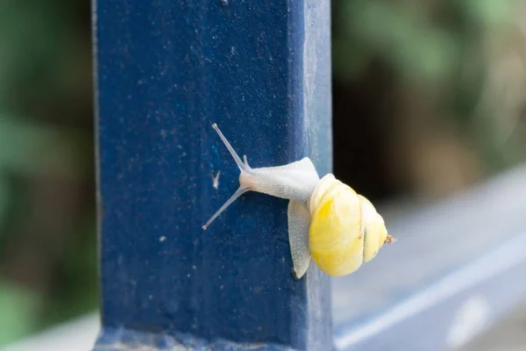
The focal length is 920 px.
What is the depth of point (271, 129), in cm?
16.2
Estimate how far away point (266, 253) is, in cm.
16.6
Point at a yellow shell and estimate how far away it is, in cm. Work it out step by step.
Pixel: (343, 228)
Edges: (330, 174), (353, 271)
Apparent size = √((353 - 330)² + (271 - 174)²) = 100 px
Actual size ≈ 1.9 cm
Distance = focal length × actual size / apparent size = 920 × 1.9 / 100 = 17.5 cm
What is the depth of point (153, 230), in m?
0.173
